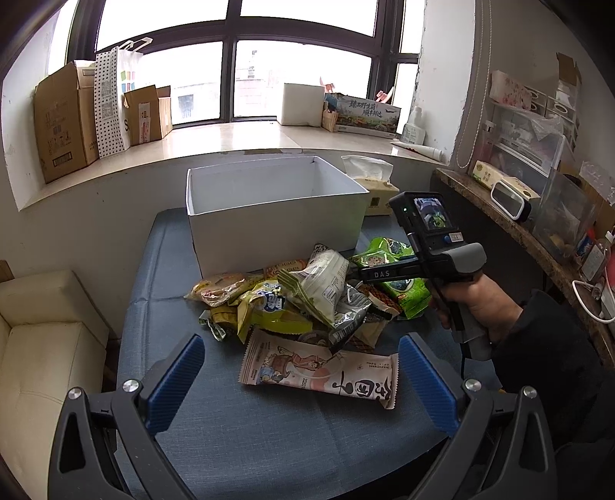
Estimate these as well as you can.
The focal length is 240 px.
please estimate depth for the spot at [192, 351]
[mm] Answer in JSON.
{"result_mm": 95}
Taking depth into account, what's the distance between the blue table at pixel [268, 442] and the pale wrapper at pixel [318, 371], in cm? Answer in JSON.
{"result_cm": 9.8}
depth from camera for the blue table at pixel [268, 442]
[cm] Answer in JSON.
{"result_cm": 19.5}
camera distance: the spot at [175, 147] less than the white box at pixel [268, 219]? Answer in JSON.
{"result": false}
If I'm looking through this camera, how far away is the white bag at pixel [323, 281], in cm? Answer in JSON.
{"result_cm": 24.7}
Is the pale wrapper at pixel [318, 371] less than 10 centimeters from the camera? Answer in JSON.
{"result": false}
